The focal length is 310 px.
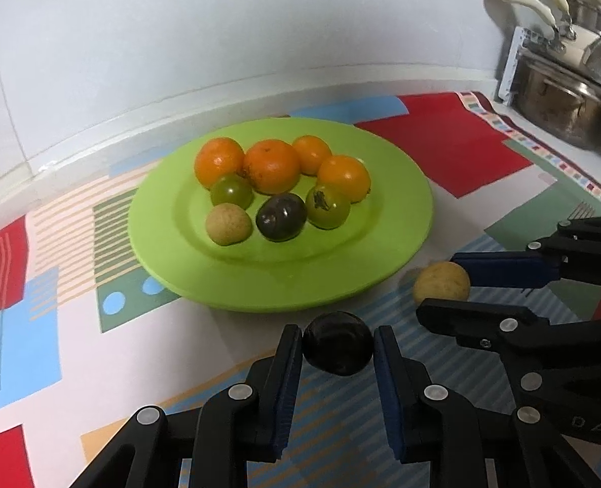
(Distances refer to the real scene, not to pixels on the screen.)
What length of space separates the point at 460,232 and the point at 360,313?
10.6 cm

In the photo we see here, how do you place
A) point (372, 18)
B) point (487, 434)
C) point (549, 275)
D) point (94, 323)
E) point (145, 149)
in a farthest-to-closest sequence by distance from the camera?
point (372, 18) → point (145, 149) → point (94, 323) → point (549, 275) → point (487, 434)

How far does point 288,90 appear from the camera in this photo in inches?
11.82

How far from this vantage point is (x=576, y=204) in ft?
0.782

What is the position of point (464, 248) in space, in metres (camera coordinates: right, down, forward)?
(0.113, 0.003, 0.194)

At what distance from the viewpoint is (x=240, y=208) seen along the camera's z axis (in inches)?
7.36

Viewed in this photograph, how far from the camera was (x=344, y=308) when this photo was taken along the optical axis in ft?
0.533

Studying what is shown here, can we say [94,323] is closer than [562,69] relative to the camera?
Yes

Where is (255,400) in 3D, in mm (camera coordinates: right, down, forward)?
(-13, 43, 77)

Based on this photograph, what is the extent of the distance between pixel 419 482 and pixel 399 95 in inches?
16.27

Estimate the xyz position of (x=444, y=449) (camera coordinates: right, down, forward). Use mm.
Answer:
(31, 46, 53)

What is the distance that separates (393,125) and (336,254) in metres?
0.221

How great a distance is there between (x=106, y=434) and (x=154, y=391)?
38mm

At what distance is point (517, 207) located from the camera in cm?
22.9

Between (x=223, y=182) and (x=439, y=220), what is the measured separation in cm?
15.6

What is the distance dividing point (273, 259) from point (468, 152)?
0.831ft

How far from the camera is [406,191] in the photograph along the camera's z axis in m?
0.213

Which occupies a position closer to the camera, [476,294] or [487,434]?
[487,434]

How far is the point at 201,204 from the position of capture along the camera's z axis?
22.1cm

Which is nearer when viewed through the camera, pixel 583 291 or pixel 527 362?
pixel 527 362

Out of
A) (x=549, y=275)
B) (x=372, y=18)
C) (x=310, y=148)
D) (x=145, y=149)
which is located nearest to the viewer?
(x=549, y=275)

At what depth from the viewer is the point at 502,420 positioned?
0.060m

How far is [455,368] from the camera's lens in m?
0.134
